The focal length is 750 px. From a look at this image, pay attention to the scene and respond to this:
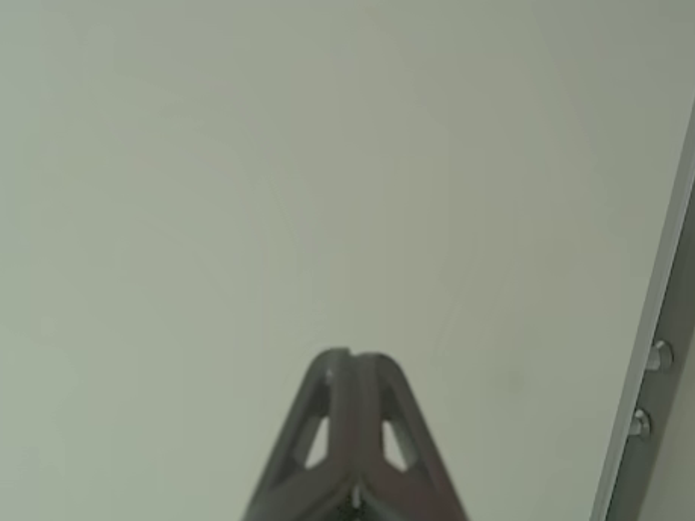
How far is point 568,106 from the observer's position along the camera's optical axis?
67.3 centimetres

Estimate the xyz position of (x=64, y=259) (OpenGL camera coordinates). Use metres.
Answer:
(-0.258, 0.000, -0.674)

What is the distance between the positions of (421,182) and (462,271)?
10.3cm

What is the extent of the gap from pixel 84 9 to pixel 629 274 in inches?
21.95

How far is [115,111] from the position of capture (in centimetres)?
62.9

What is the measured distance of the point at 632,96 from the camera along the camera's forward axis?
0.68 m

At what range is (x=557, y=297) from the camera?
0.76 meters

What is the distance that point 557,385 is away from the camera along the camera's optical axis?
0.80m

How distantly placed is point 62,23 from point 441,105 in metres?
0.32

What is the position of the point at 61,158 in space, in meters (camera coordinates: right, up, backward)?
(-0.245, 0.087, -0.638)

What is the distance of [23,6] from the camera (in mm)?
587

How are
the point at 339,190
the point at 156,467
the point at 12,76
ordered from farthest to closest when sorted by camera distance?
the point at 156,467 → the point at 339,190 → the point at 12,76

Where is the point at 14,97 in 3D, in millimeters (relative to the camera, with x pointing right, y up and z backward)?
(-274, 134, -613)

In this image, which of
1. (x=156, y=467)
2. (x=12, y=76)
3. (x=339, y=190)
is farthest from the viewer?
(x=156, y=467)

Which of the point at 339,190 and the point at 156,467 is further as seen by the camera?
the point at 156,467

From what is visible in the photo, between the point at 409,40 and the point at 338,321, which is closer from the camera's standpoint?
the point at 409,40

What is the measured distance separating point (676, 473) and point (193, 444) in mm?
556

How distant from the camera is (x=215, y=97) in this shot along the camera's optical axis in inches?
25.01

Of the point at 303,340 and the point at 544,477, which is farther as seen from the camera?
the point at 544,477

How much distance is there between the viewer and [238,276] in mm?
704

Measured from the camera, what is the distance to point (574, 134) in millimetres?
683

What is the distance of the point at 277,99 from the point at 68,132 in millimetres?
179

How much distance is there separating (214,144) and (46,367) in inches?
10.95
